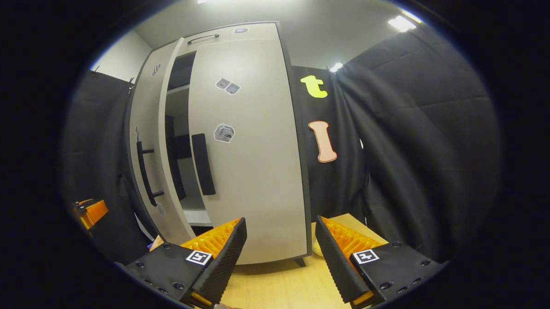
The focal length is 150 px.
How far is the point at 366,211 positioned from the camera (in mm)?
815

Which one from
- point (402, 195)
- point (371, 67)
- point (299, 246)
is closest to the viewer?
point (299, 246)

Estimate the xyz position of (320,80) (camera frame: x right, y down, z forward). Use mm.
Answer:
(383, -721, 1061)

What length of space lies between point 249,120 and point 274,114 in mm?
60

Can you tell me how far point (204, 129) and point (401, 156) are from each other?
0.900m

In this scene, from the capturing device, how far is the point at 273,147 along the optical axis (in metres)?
0.337

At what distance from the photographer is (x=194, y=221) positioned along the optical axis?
33.6 cm

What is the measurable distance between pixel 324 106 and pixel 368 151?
0.487 m

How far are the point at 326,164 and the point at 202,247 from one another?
883mm

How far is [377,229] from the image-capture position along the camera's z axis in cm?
67.3

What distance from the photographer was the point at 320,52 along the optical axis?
1114 millimetres

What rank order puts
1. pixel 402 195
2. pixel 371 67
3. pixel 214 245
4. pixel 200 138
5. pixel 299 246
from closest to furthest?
pixel 214 245, pixel 200 138, pixel 299 246, pixel 402 195, pixel 371 67

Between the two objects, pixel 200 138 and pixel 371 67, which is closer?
pixel 200 138

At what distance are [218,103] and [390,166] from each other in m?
0.902

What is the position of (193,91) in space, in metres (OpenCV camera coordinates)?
(-0.218, -0.190, 0.308)

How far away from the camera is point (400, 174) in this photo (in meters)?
0.576

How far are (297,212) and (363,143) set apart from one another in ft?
2.681

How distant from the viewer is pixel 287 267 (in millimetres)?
403

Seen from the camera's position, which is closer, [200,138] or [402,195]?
[200,138]

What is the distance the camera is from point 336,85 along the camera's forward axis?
106.8cm

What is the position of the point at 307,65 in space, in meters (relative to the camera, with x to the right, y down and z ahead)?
(0.292, -0.956, 1.108)

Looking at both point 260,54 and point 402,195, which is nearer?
point 260,54

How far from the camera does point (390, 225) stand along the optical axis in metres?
0.584
